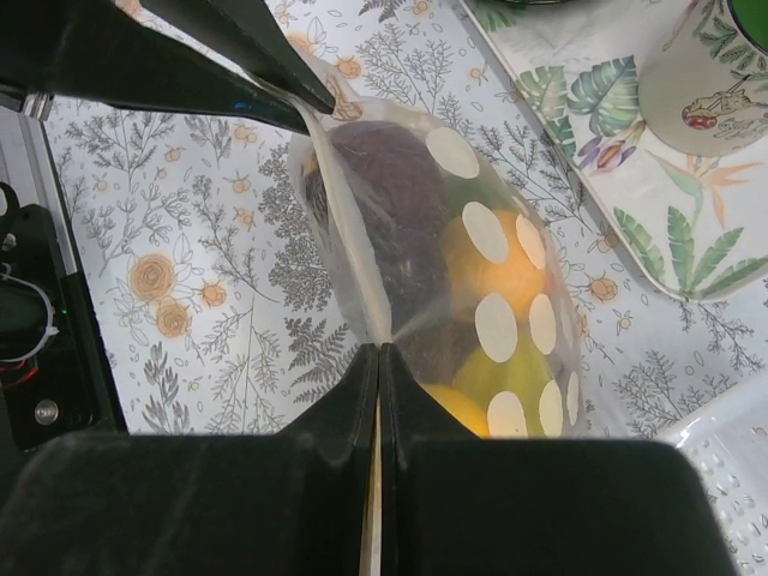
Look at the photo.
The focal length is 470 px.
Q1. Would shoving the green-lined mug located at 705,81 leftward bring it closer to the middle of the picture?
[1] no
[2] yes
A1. 2

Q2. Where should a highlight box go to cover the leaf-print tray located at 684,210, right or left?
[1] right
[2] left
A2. 1

